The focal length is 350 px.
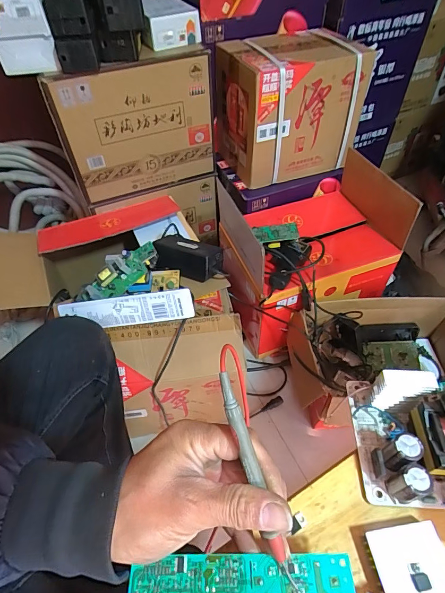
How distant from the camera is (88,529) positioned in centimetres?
21.2

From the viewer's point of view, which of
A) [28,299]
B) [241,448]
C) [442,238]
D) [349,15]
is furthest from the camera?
[442,238]

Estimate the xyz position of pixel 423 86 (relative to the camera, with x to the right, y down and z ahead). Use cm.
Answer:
(69.3, -72.6, 121.4)

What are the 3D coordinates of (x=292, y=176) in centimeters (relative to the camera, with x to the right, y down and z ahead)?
(19.5, -33.4, 97.8)

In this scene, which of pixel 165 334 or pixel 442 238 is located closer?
pixel 165 334

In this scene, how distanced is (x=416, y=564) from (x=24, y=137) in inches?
52.86

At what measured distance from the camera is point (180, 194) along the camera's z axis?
41.76 inches

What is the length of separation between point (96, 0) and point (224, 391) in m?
0.783

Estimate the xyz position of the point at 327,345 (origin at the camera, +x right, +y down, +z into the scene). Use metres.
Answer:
(0.292, 0.135, 0.979)

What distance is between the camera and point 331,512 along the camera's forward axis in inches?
11.47

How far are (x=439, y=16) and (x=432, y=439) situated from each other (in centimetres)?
127.6

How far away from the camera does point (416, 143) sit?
141.8cm

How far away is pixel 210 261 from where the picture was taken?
743mm

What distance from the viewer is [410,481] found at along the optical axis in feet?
0.878

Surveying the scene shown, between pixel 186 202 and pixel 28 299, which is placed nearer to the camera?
pixel 28 299

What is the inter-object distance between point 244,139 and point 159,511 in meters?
0.890

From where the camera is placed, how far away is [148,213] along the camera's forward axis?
1.010 m

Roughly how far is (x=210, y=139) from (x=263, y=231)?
1.106ft

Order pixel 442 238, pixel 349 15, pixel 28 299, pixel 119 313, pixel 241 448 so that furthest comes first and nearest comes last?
pixel 442 238, pixel 349 15, pixel 28 299, pixel 119 313, pixel 241 448

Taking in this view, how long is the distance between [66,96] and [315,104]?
22.27 inches

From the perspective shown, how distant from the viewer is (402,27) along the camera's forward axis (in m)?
0.971

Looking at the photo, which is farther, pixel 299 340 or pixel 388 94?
pixel 388 94

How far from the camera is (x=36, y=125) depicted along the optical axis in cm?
111.1
